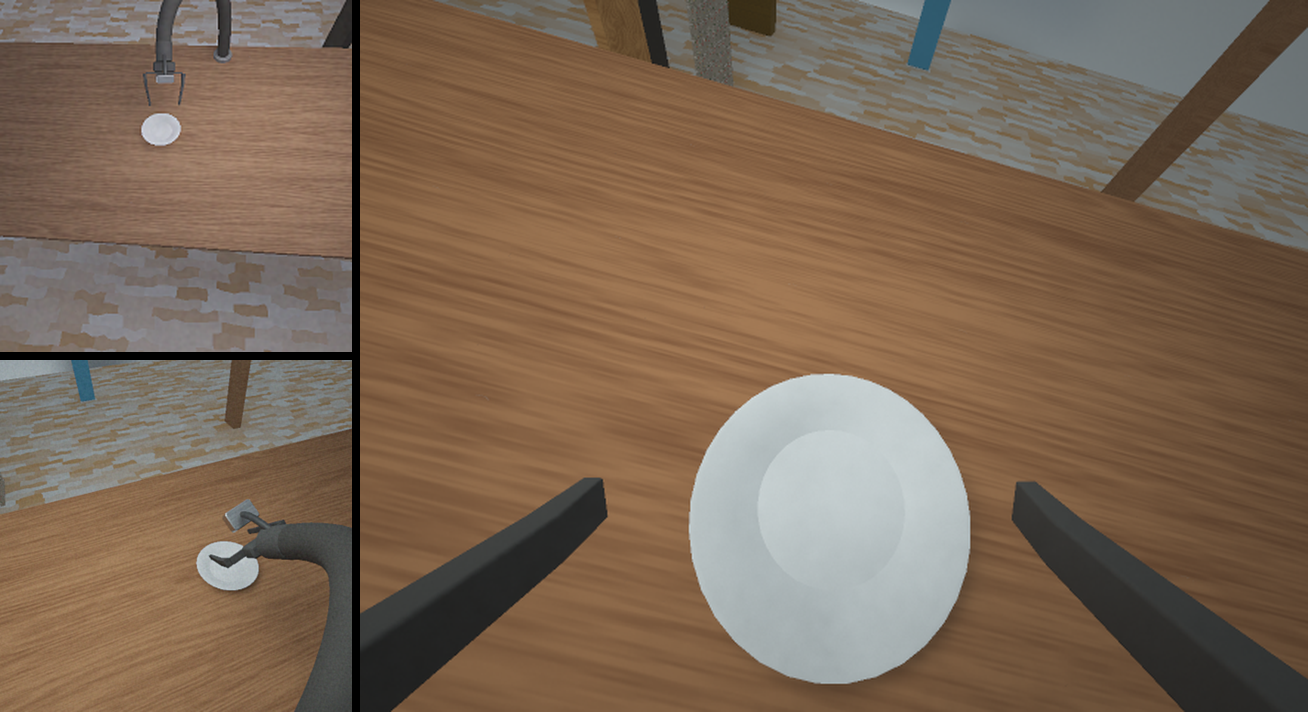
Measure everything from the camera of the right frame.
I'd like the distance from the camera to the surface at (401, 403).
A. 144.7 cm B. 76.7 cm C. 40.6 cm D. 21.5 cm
D
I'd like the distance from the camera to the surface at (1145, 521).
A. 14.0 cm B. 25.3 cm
B
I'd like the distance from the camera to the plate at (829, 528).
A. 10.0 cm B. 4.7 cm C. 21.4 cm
C
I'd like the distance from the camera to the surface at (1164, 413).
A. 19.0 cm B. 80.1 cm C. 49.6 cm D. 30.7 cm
D
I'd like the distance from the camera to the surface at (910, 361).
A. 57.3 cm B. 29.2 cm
B
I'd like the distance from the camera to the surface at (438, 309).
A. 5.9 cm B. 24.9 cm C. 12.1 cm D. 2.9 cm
B
